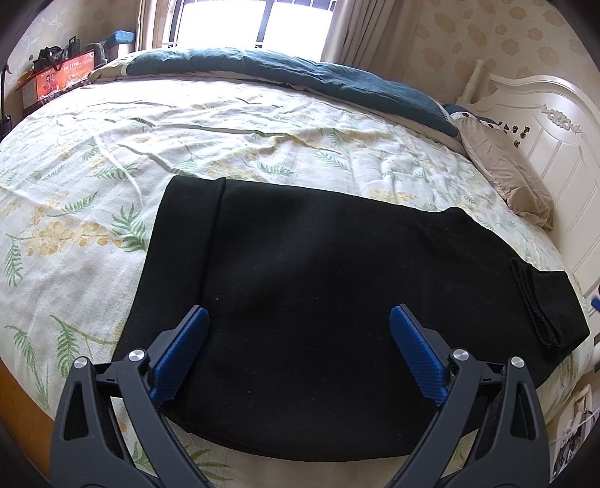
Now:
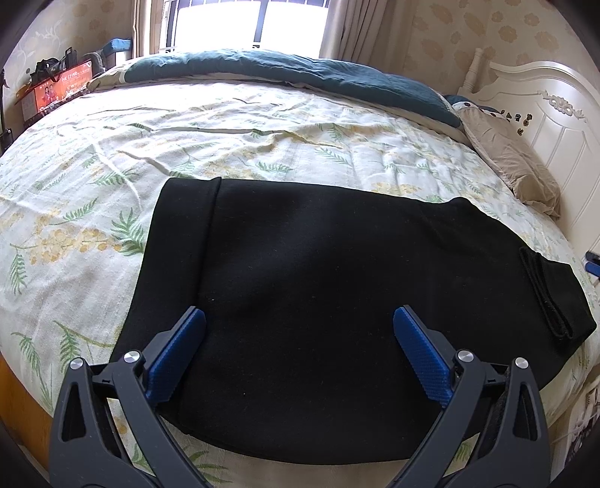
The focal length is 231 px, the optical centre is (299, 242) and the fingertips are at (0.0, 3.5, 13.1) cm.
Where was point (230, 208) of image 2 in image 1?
[235, 209]
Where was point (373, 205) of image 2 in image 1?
[372, 212]
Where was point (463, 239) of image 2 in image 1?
[457, 250]
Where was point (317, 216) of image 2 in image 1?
[320, 220]
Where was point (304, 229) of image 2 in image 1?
[308, 236]
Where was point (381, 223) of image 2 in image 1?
[381, 232]
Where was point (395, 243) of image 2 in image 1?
[394, 252]
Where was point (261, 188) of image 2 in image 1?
[265, 190]
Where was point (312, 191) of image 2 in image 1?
[314, 196]
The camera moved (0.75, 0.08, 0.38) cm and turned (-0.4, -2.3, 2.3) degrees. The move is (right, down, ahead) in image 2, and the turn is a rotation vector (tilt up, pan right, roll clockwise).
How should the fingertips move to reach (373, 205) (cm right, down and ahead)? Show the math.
Match in image 1: (372, 212)
Lens distortion: small
Corrected for the turn = (372, 212) rotated by (0.4, 2.3, -2.3) degrees = (381, 207)
Disparity in x = 381 − 373 = 8 px, too small to triangulate
Estimated depth ≈ 19.1 cm
Right of the camera ≈ 6.4 cm
Down from the camera ≈ -3.2 cm
From the fingertips = (right, down, depth) − fingertips = (6.4, -3.2, 19.1) − (0.0, 3.5, 13.1) = (6.4, -6.7, 6.0) cm
Between the fingers? no
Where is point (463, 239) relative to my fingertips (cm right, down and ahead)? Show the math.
Match in image 1: (457, 250)
Lens distortion: too large to triangulate
Estimated depth ≈ 19.0 cm
Right of the camera ≈ 16.5 cm
Down from the camera ≈ -0.3 cm
From the fingertips = (right, down, depth) − fingertips = (16.5, -0.3, 19.0) − (0.0, 3.5, 13.1) = (16.5, -3.8, 5.9) cm
Between the fingers? no
